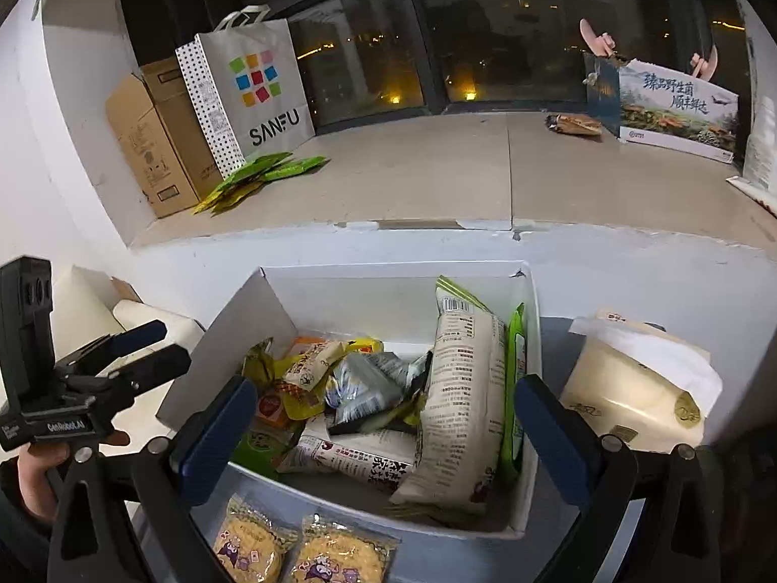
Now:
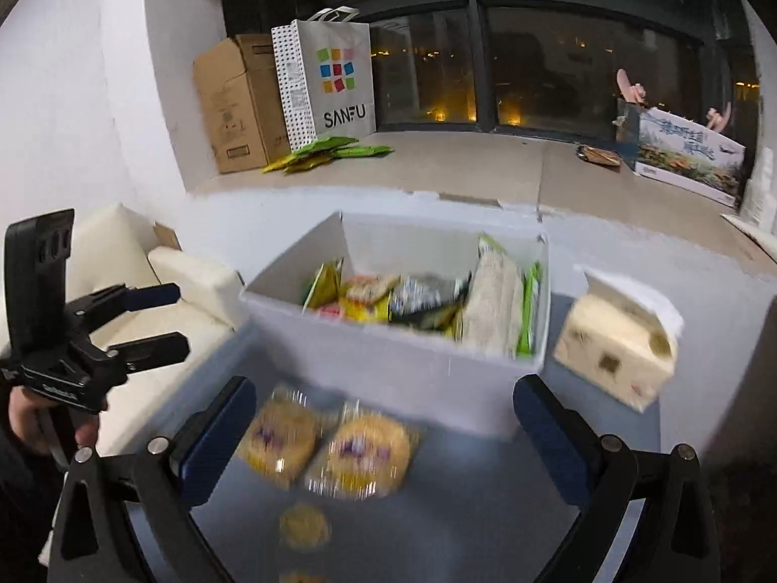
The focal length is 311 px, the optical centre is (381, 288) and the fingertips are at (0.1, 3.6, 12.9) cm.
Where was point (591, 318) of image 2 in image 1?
[598, 384]
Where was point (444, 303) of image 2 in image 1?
[390, 404]
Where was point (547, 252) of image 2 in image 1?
[532, 288]
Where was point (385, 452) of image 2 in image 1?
[352, 574]
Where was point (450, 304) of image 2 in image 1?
[400, 403]
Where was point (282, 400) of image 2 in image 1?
[239, 513]
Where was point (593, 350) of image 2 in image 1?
[603, 421]
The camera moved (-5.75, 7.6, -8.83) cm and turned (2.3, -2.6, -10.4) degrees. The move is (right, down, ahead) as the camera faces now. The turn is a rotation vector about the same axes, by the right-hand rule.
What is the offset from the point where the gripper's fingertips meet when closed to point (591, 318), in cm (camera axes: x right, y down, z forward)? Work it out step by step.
In image 1: (598, 384)
Lens distortion: too large to triangulate
Depth by eye: about 25.5 cm
Right of the camera: about 20.7 cm
Down from the camera: about 2.9 cm
Offset = (right, down, depth) - fingertips = (20.7, 2.9, 25.5) - (0.1, 3.6, 12.9) = (20.6, -0.7, 12.6) cm
If I closed now, would that point be between the fingertips? no
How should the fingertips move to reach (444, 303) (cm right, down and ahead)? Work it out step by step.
In image 1: (390, 404)
Lens distortion: small
Corrected for the turn = (390, 404) rotated by (-2.3, 2.6, 10.4) degrees = (382, 419)
Parallax in y = 419 - 303 = 116 px
Pixels from centre = 419 - 288 = 131 px
Depth = (focal length * move down - pixels from centre * move ahead) / parallax = (311 * 7.6 - 131 * (-8.83)) / 116 = (2363.6 - (-1156.73)) / 116 = 3520.33 / 116 = 30.3 cm
Right of the camera = (x - centre x) * depth / focal length = (444 - 381) * 30.3 / 311 = 6.1 cm
Down from the camera = (y - centre y) * depth / focal length = (303 - 288) * 30.3 / 311 = 1.5 cm
Offset = (right, down, depth) - fingertips = (6.1, 1.5, 30.3) - (0.1, 3.6, 12.9) = (6.0, -2.1, 17.4) cm
If I closed now, would that point be between the fingertips? no
